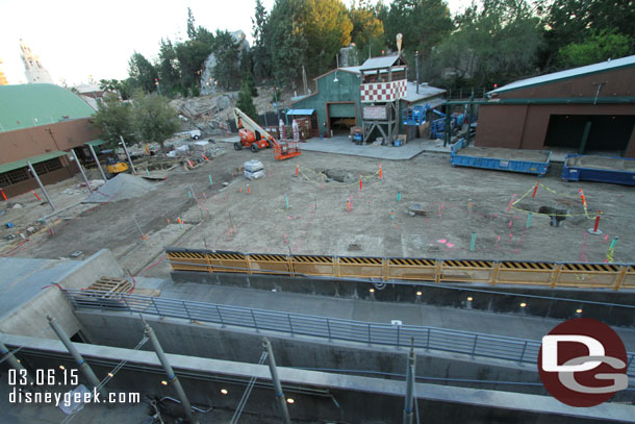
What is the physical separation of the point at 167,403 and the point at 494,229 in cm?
1381

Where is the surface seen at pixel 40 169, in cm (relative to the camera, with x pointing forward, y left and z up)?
(2591, 2445, 376)

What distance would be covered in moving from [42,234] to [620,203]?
102ft

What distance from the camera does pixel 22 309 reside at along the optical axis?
29.7ft

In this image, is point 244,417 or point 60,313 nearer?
point 244,417

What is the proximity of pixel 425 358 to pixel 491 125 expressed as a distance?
21.1 m

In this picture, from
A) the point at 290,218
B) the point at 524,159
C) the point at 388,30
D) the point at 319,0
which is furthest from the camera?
the point at 388,30

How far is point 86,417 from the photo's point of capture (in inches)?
329

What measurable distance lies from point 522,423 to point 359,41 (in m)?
59.7

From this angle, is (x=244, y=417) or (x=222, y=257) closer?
(x=244, y=417)

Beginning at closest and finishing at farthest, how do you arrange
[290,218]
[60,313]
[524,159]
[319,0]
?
[60,313], [290,218], [524,159], [319,0]

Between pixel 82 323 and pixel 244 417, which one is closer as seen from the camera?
pixel 244 417

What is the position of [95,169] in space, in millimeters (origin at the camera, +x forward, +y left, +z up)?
(28422, 21488, 4126)

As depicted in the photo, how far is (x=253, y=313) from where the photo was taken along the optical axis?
29.0ft

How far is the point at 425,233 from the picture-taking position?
42.9 ft

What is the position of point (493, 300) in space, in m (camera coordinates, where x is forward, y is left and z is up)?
(9.40, -5.64, -2.83)

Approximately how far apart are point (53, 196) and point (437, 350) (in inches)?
1139

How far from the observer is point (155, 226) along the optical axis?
16.7 meters

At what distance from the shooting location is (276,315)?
891cm

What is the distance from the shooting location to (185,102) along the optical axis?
5669 cm

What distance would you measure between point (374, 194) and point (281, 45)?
129 ft

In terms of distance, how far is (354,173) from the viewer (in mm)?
21406

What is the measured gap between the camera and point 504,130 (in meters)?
22.4
